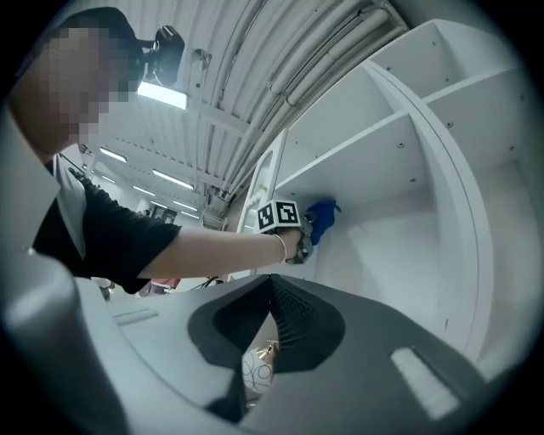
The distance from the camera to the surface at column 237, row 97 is 120 cm.
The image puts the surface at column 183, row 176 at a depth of 293 cm.
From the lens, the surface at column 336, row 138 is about 47 cm away.
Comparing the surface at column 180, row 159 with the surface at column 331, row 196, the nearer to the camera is the surface at column 331, row 196.
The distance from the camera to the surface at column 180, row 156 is 249 cm.
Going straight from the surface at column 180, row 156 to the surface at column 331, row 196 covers 340 cm.
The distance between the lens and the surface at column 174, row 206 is 422 cm.
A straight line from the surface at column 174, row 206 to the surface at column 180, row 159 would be 247 cm long.
